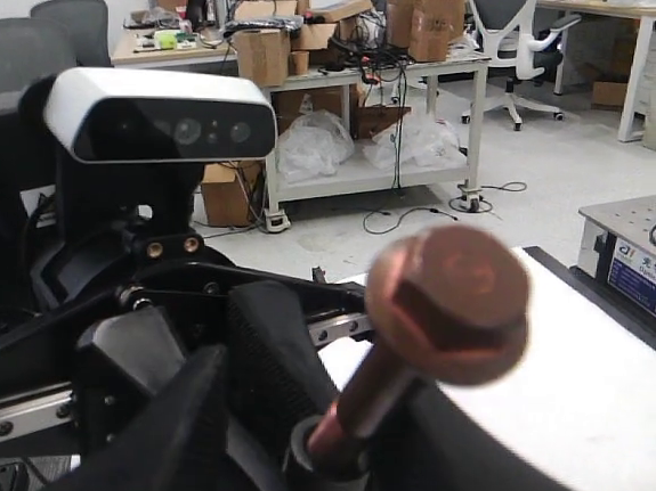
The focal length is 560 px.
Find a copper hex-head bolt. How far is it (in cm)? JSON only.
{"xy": [446, 299], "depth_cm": 6.4}
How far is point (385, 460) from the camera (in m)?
0.100
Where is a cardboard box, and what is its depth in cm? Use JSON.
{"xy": [264, 49], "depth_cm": 203.0}
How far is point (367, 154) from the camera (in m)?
2.539
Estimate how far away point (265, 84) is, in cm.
208.5
